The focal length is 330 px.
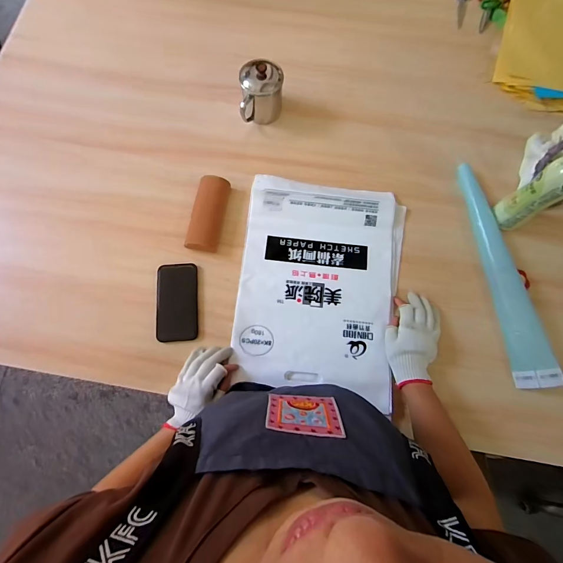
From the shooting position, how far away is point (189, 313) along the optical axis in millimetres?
631

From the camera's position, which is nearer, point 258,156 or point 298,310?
point 298,310

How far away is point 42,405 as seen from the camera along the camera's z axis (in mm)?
1314

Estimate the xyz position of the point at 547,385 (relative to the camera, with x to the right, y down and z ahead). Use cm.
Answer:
(45.7, 17.9, 56.9)

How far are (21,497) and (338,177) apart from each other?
1.637 m

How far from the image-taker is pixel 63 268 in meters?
0.675

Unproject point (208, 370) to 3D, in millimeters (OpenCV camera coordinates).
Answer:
(-127, 155, 576)

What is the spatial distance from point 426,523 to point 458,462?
0.279m

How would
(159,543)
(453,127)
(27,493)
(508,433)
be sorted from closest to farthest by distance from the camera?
(159,543) < (508,433) < (453,127) < (27,493)

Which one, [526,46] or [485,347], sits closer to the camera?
[485,347]

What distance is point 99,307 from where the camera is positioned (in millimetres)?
658

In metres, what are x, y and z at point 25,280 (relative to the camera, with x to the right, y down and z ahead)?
(-0.519, -0.003, 0.669)

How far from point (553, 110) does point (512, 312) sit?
523 millimetres

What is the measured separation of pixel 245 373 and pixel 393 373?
265 mm

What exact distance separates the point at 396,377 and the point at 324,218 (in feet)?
1.100

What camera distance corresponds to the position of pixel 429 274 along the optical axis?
67.8 cm

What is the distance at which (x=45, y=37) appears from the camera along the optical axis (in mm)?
764

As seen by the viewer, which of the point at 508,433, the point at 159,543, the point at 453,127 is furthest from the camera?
the point at 453,127

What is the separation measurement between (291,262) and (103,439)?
1169mm

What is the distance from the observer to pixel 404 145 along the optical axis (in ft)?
2.458

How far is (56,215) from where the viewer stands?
70.0 cm

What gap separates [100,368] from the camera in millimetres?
607

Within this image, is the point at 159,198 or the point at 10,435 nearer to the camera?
the point at 159,198
